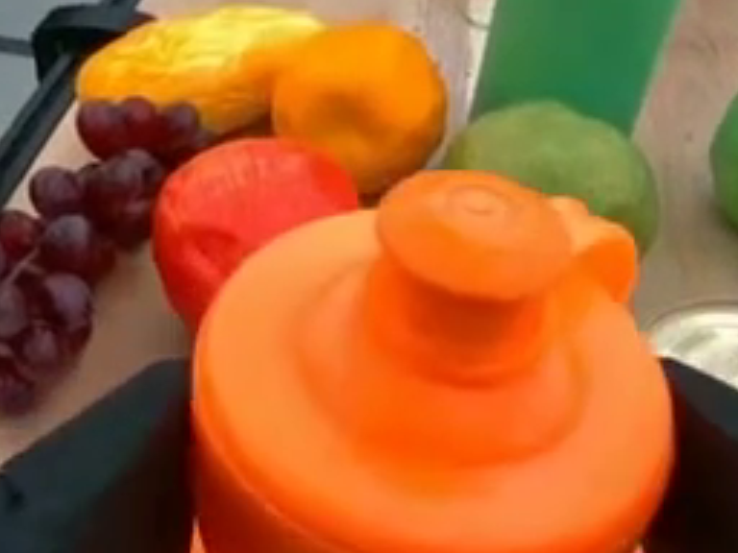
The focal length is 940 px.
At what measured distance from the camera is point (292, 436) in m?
0.084

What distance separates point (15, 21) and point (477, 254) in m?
2.508

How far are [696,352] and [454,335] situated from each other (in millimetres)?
229

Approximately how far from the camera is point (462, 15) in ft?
1.773

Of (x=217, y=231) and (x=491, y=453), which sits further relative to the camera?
(x=217, y=231)

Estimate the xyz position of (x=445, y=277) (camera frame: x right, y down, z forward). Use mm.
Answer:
(6, 0, 78)

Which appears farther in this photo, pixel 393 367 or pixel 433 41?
pixel 433 41

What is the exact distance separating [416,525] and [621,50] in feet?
1.081

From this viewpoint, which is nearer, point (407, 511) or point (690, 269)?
point (407, 511)

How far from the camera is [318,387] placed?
0.086 metres

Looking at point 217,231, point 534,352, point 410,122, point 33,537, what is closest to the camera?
point 33,537

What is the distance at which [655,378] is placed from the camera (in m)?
0.094

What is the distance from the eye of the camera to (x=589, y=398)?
0.090m

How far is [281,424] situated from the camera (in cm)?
8.4

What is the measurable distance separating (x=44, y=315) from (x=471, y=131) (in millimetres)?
161

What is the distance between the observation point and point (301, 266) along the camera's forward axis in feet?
0.321

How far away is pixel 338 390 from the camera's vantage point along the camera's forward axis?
8.5cm

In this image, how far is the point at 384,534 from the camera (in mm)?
79

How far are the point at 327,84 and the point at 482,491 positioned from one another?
11.86 inches

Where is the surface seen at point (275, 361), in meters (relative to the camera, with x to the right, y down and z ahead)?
(-0.009, 0.008, 0.089)

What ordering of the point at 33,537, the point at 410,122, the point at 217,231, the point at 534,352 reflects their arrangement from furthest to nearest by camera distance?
1. the point at 410,122
2. the point at 217,231
3. the point at 534,352
4. the point at 33,537

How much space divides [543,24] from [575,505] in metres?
0.321

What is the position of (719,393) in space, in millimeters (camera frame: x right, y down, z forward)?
(34, 11, 93)
